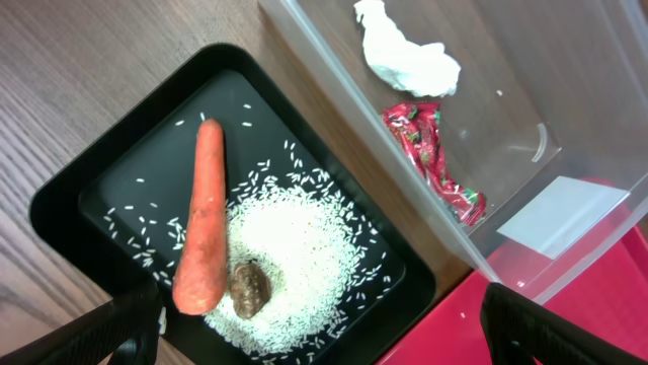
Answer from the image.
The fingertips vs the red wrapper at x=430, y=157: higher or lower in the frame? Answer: lower
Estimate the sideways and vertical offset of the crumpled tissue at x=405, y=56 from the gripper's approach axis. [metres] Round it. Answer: right: 0.06 m / up: 0.05 m
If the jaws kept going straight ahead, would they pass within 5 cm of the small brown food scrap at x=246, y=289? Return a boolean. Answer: false
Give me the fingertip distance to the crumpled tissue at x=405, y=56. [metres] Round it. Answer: 0.22 m
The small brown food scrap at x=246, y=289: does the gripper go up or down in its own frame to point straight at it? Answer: down
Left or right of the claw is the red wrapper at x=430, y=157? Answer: right
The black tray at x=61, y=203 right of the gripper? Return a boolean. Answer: false
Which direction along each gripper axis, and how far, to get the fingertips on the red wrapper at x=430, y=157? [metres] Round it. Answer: right: 0.10 m / down: 0.04 m / forward: 0.21 m
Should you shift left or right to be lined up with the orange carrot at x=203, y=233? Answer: left
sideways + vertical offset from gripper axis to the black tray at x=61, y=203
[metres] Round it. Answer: left: 0.19 m / down: 0.05 m
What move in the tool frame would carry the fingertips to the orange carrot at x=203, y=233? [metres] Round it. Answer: left: 0.09 m / down: 0.07 m / forward: 0.13 m
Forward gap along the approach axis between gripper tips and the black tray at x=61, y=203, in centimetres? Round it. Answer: 14 cm
